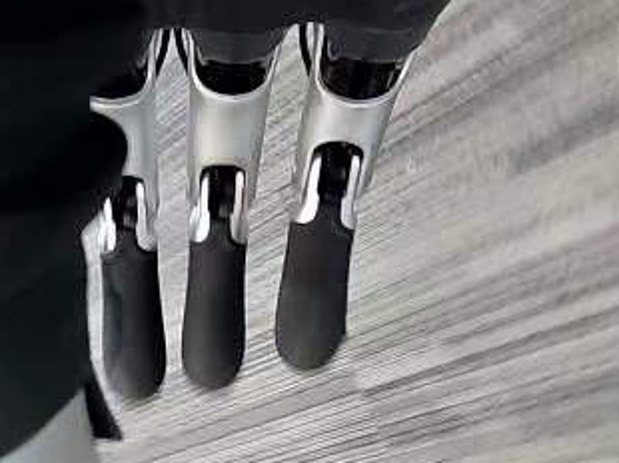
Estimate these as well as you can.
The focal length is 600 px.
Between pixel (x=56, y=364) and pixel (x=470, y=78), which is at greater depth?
pixel (x=470, y=78)

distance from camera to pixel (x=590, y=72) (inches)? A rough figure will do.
about 24 inches

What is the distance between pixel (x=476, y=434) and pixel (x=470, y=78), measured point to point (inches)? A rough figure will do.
about 14 inches

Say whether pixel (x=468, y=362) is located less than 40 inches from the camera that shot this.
yes

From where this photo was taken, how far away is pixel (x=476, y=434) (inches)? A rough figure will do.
about 26 inches

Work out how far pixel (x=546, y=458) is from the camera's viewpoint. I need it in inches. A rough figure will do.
about 25 inches

